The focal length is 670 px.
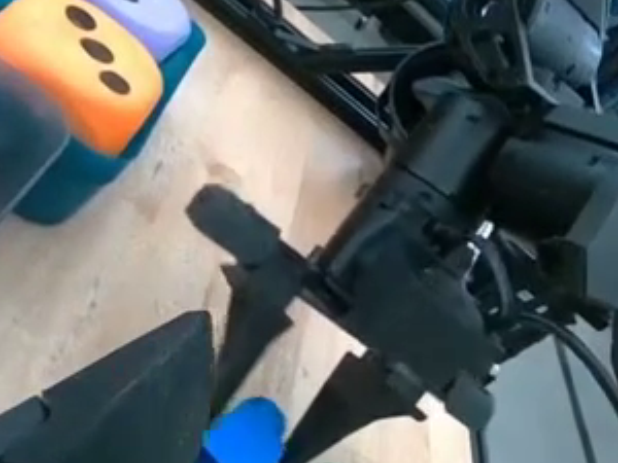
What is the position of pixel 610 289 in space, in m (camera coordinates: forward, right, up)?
(0.247, 0.115, -0.022)

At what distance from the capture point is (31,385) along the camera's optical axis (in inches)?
11.72

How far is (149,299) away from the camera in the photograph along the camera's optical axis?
0.372 m

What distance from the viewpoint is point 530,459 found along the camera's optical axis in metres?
2.147

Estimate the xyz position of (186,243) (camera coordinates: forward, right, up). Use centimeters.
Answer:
(41.8, -7.5, -0.7)

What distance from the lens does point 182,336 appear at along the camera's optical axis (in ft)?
0.313

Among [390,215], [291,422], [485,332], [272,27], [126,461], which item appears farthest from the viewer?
[272,27]

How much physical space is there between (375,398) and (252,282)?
0.287 ft

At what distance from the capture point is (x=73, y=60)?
31.3 cm

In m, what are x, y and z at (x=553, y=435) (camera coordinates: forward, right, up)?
(2.352, 0.876, -0.729)

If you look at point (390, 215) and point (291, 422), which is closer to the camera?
point (390, 215)

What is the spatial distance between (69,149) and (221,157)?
199mm

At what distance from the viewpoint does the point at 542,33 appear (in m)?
0.292

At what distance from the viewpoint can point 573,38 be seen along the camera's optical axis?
306 millimetres

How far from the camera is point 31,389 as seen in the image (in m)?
0.296

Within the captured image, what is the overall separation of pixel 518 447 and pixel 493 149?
2082 mm

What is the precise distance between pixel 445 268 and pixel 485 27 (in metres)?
0.110

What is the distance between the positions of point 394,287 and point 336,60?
0.431m

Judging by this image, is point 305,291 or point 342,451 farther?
point 342,451

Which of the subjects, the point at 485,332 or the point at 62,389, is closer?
the point at 62,389

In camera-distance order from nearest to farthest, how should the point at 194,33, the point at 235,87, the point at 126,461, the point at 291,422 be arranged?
the point at 126,461 → the point at 291,422 → the point at 194,33 → the point at 235,87

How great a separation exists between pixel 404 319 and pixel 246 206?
0.083 metres

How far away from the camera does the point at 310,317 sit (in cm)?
45.3
